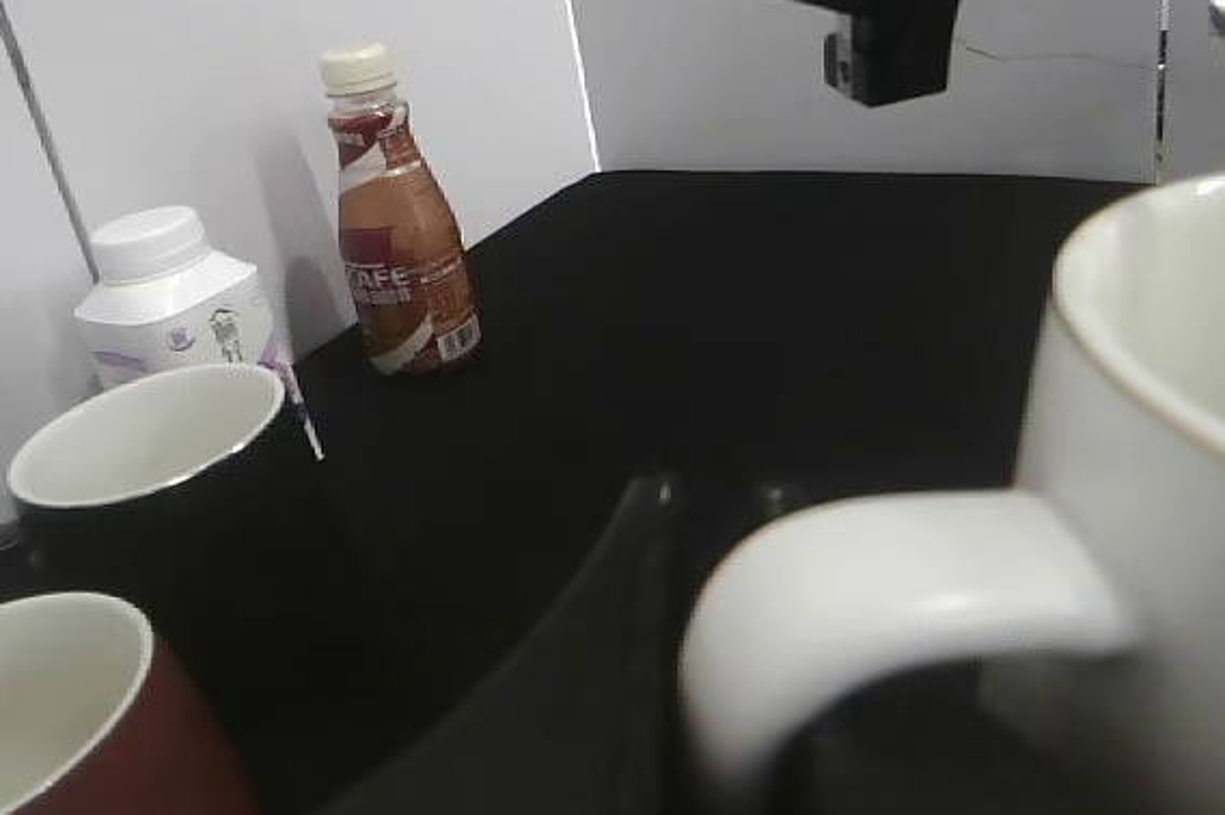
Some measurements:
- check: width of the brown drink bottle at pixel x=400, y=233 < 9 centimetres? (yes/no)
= Yes
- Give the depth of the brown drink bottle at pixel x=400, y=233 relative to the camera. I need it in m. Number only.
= 0.503
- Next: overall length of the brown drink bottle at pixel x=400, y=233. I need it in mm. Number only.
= 155
